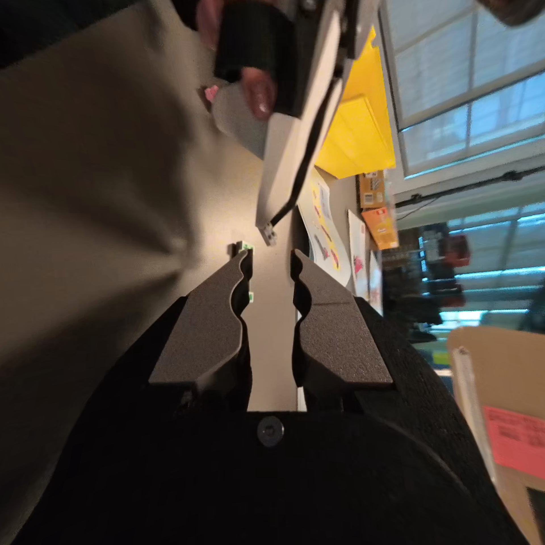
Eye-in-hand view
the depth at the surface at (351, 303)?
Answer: 0.09 m
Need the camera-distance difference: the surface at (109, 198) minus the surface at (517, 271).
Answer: -4.29 m
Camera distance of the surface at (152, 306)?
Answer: 0.13 m
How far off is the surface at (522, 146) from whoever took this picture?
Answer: 2.73 m
